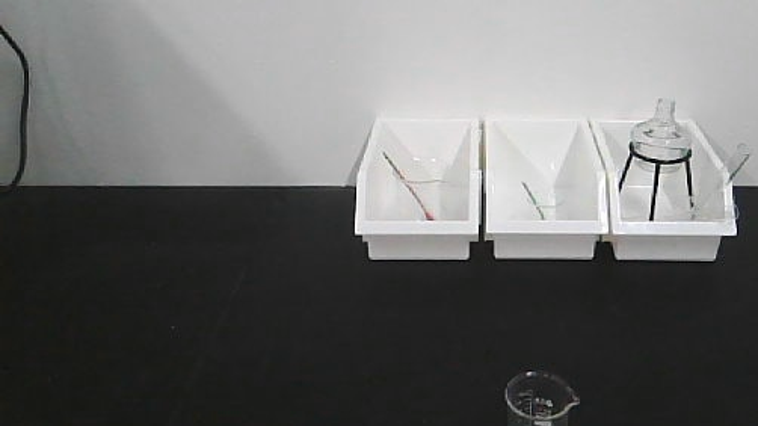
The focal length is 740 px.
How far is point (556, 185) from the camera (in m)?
1.135
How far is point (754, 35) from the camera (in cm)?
106.7
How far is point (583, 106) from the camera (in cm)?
110.0
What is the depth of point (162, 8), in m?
1.045
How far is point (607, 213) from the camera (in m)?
0.926
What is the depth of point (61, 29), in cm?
104.6
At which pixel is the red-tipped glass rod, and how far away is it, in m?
(426, 212), 1.067 m
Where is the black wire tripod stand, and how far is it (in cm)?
(684, 159), 104.0 cm
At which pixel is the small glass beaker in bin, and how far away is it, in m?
(425, 171), 1.118 m
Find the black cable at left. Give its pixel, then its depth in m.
(3, 32), 1.039 m
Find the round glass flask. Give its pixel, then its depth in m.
(657, 150), 0.972 m
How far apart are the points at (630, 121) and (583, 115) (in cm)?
7.0
